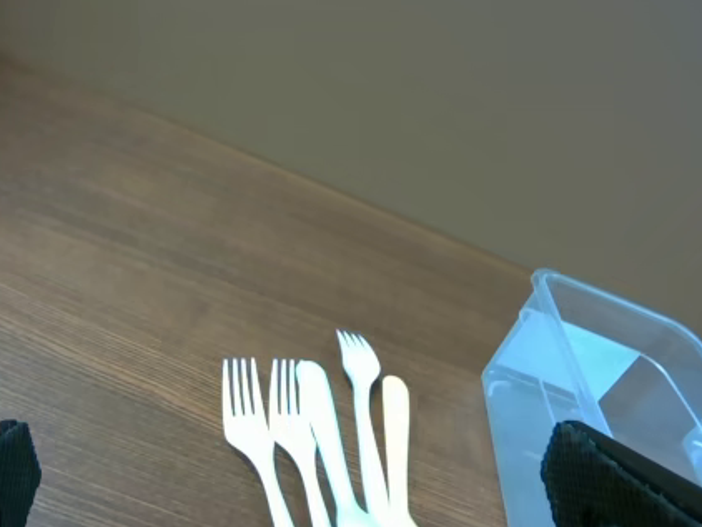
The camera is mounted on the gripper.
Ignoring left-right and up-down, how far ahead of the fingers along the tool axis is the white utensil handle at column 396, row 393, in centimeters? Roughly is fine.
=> Estimated 22cm.
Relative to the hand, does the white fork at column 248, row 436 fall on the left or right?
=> Left, that's it.
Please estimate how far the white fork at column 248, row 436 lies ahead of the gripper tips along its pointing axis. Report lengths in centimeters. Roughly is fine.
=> Close to 16cm.
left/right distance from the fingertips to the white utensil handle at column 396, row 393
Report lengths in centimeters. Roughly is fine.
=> 7cm to the right, roughly.
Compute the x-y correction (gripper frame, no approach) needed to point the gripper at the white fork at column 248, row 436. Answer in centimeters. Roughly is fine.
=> It's 3cm to the left and 15cm down in the gripper's frame.
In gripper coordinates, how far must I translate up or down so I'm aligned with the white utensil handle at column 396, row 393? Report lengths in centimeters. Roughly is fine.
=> Move the gripper 17cm down.
